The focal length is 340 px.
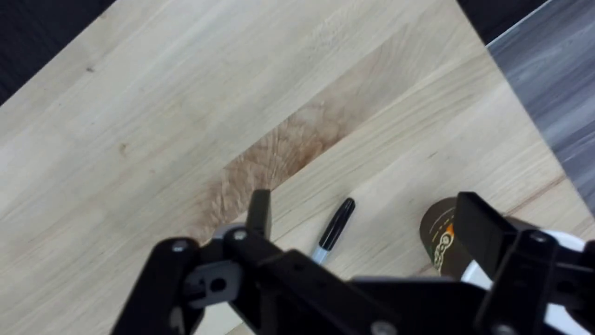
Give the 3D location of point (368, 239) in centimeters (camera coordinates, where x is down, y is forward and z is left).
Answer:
(6.4, 31.0, -6.2)

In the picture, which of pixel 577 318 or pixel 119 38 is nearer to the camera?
pixel 577 318

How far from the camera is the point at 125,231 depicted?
0.309 metres

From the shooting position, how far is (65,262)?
0.316 m

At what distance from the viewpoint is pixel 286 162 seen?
0.294 meters

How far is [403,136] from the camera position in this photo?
0.947 feet

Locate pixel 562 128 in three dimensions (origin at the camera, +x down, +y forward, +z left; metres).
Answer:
(-0.139, 1.171, -0.902)

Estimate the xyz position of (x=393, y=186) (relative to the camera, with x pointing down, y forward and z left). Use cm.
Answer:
(1.6, 29.9, -8.3)

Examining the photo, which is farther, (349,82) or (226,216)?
(226,216)

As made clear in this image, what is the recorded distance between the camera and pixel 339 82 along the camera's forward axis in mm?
279

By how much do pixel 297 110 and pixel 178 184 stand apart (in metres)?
0.123

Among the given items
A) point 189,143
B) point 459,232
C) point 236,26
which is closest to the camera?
point 459,232

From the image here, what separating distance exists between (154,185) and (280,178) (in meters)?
0.111

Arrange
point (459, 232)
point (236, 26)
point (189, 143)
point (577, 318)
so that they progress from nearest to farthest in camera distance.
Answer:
1. point (577, 318)
2. point (459, 232)
3. point (236, 26)
4. point (189, 143)

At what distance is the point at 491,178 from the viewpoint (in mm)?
297

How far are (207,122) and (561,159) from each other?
1.348 metres

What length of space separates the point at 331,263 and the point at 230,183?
0.118 meters

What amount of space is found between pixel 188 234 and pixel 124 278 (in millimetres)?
77

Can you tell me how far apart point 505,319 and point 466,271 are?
0.449ft

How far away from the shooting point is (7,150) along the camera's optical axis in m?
0.293

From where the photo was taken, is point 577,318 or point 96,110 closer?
point 577,318

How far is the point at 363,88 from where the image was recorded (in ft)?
0.919

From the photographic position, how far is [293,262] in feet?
0.306
